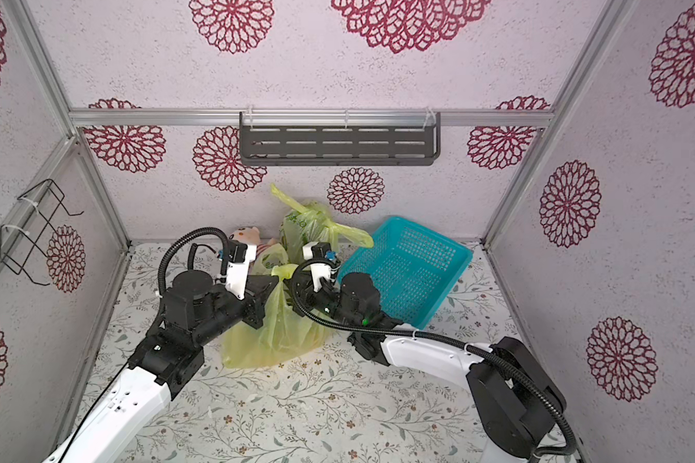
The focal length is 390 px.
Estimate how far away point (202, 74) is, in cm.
88.3
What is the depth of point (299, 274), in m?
0.768
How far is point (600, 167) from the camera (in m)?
0.840
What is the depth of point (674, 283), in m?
0.686
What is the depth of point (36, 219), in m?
0.810
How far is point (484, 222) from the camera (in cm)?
123.9
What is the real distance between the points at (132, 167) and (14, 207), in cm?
35.3
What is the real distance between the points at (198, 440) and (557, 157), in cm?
110.7
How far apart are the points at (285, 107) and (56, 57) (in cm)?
52.2
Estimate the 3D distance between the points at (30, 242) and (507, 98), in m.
1.120
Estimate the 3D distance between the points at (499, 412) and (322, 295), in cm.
35.6
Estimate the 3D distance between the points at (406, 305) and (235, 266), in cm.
64.7
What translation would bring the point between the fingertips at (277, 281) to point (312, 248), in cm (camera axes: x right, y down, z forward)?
6.6, -6.3, 1.0
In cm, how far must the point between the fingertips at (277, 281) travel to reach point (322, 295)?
9.5
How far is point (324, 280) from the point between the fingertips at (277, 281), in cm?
9.5
